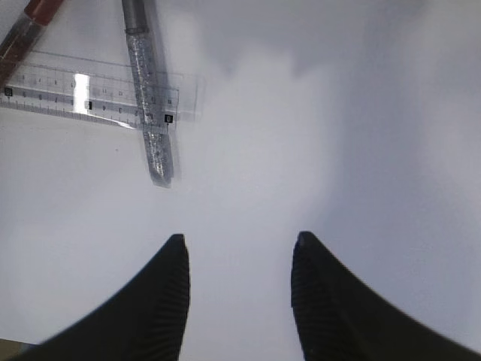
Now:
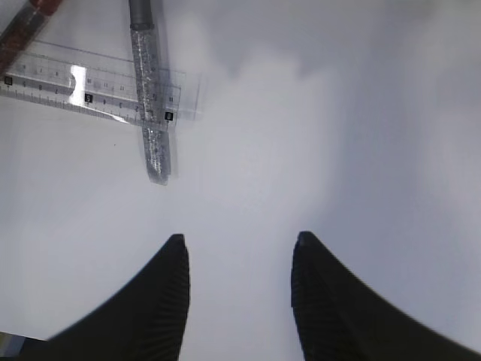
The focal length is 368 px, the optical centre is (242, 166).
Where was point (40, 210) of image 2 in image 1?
[47, 218]
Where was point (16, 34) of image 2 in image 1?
[13, 46]
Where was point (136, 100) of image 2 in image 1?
[135, 104]
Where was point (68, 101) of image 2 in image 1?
[68, 108]
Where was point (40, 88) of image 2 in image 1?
[40, 97]
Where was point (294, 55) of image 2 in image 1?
[290, 51]
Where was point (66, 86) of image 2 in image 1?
[65, 94]
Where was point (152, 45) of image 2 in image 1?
[148, 49]
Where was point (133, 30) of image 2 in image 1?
[128, 35]
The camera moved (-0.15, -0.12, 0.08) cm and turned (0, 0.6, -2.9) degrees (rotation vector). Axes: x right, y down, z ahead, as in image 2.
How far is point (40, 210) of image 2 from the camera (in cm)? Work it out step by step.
In image 1: (47, 218)
Lens distortion: small
Without the rotation = (47, 218) rotated by (0, -0.6, 2.9) degrees = (40, 208)
Shift in y = 208 − 210 = -2 px, too small to triangulate
Depth ≈ 27.3 cm
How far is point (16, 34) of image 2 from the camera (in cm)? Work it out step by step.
In image 1: (13, 46)
Lens distortion: small
Without the rotation = (13, 46) rotated by (0, -0.6, 2.9) degrees = (14, 34)
Shift in x = 14 − 16 = -2 px, too small to triangulate
Depth ≈ 22.1 cm
